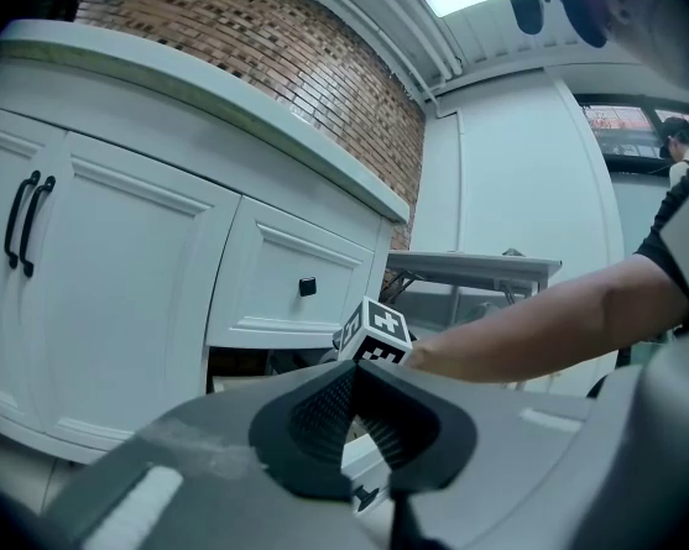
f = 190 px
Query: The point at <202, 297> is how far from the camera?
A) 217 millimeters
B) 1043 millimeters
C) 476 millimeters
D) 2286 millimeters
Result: A
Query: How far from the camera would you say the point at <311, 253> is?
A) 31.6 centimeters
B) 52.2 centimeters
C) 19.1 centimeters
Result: A
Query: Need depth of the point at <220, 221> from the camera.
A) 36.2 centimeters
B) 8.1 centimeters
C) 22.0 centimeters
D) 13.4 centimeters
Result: C
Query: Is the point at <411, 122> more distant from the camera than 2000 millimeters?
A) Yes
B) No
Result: B
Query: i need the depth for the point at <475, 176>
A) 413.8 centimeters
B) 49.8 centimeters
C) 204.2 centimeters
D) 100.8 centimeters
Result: D
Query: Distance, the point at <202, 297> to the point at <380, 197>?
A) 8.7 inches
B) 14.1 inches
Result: B
